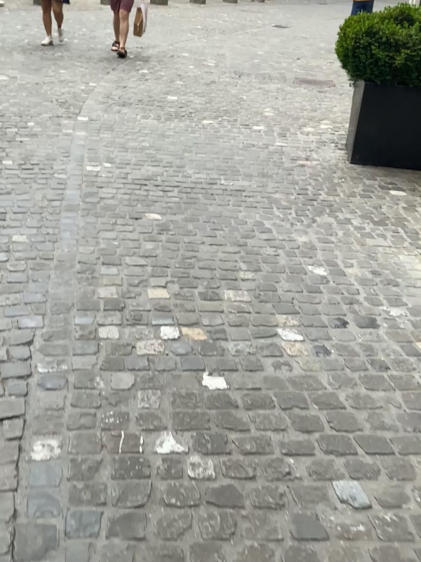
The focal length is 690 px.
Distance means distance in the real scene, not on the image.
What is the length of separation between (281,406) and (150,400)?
41cm

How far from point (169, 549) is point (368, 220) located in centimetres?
271

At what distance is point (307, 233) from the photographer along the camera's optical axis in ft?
12.2

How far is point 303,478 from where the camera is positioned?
195cm

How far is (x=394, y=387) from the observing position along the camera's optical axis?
7.93 feet

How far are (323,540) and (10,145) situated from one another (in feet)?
12.0

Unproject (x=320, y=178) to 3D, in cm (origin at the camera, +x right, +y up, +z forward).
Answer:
(73, 69, 466)

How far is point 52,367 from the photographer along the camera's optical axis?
2.31 m

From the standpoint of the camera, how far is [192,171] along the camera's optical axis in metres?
4.53

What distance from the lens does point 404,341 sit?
8.92ft

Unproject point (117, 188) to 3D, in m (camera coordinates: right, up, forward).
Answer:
(-0.55, 0.55, 4.09)

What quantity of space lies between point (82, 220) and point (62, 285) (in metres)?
0.76

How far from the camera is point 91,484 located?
6.00 feet

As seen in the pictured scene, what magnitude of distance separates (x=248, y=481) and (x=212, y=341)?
29.6 inches

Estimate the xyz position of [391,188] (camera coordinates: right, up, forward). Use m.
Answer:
(1.19, 0.61, 4.62)

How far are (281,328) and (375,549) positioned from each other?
1.10 meters

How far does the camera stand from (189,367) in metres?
2.40

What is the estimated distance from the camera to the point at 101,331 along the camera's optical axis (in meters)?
2.56
